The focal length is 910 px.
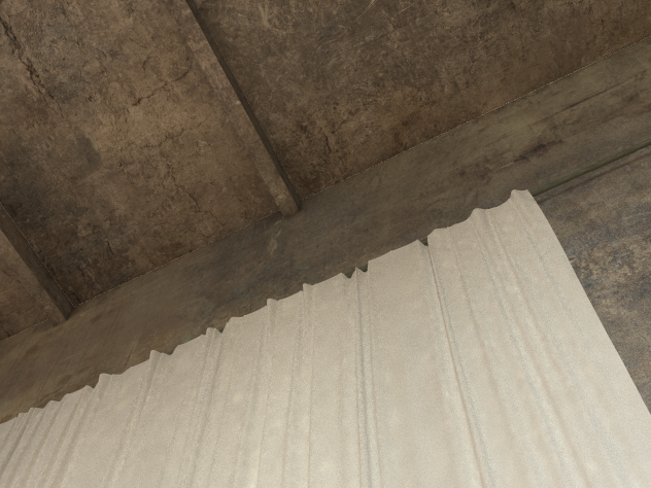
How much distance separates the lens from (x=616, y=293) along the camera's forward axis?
19.7 ft

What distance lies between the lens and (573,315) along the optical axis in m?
5.73

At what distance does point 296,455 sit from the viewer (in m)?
5.76

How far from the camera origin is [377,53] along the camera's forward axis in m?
10.1

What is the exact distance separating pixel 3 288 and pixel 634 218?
25.5 feet

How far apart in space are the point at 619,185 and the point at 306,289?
2.72 meters

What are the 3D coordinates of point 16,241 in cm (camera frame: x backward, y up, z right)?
(-1080, 2, -364)

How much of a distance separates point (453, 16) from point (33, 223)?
17.7ft

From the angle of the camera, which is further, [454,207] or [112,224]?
[112,224]

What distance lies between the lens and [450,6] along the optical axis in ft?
32.6

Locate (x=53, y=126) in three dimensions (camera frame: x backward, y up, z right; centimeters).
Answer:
(-1048, 131, -307)

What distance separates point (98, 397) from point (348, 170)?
4.12 m

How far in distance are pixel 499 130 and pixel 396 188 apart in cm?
125

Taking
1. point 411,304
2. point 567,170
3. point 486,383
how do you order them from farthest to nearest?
point 567,170 > point 411,304 > point 486,383

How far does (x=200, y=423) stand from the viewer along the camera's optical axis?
665 centimetres

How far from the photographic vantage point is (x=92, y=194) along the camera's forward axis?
425 inches

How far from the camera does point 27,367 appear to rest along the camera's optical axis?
10.3 meters

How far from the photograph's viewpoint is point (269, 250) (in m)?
9.83

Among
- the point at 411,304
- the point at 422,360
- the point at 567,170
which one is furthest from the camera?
the point at 567,170

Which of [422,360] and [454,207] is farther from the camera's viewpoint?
[454,207]

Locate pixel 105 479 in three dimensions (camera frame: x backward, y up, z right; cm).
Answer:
(-665, -176, -165)

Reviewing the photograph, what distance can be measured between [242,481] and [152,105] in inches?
225
